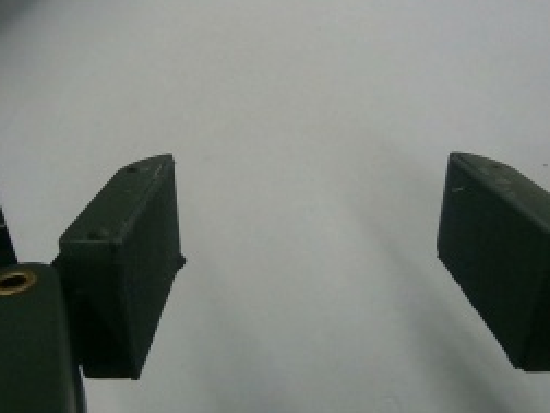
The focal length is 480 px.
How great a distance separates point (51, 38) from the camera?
1.008 feet

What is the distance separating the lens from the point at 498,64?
0.173 m

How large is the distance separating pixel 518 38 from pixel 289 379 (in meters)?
0.148

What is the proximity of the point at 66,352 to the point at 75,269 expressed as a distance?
17 millimetres

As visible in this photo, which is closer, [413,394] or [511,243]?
[511,243]

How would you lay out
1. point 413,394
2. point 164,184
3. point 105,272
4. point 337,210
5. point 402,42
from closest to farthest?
point 105,272 → point 164,184 → point 413,394 → point 337,210 → point 402,42

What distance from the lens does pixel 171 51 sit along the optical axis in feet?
0.828

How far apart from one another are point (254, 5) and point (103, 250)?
0.663 ft

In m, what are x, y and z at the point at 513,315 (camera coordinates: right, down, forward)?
(0.041, 0.019, 0.082)

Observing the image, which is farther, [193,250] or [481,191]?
[193,250]

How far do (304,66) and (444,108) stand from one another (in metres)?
0.067

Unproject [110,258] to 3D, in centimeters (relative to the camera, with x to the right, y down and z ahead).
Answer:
(-2.5, 0.8, 7.4)

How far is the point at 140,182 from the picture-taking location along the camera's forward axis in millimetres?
95

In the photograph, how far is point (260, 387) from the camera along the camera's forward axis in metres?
0.157

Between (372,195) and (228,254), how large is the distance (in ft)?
0.195

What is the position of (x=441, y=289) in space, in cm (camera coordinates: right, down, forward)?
(5.2, 2.6, 14.8)

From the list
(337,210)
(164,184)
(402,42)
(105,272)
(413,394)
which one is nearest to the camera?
(105,272)

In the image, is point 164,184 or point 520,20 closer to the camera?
point 164,184

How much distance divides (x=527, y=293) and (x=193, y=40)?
0.712 feet

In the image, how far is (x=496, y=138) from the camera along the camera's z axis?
16.2cm

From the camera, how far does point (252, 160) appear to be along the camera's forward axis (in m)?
0.199

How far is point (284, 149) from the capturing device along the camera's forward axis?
0.195 m

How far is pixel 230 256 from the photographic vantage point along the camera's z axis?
0.184 metres
